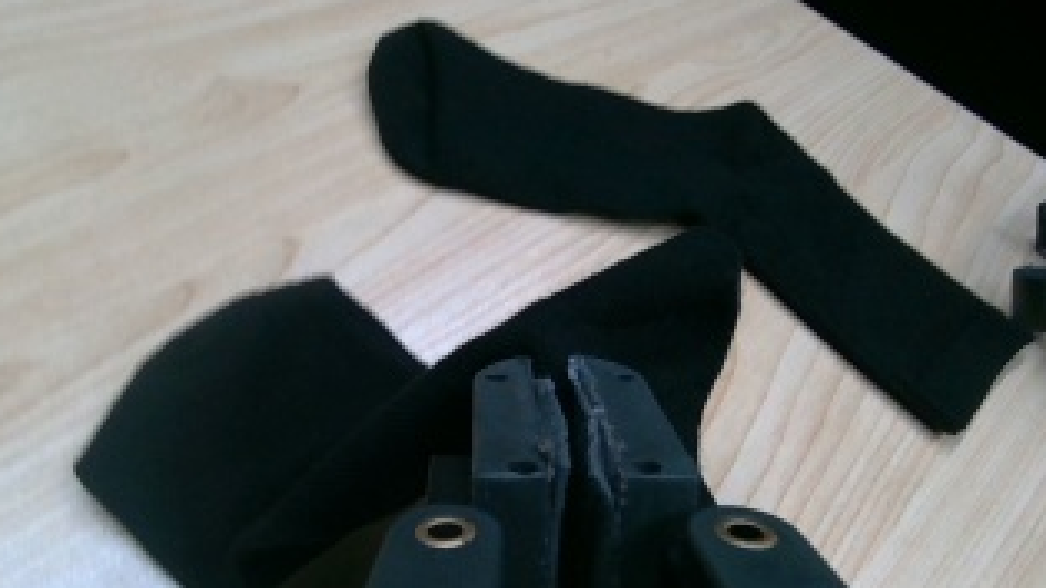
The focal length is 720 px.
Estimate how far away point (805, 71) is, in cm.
35.5
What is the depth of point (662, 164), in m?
0.27
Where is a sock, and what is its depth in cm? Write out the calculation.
Position in the image: (513, 137)
Endpoints: (380, 40), (1016, 350)
Size in the image = sqrt((1016 - 380)**2 + (350 - 40)**2) = 708 px
Physical size ~ 25.8 cm
Depth = focal length * physical size / size in the image = 720 * 25.8 / 708 = 26.2 cm
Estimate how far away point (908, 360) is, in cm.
24.0
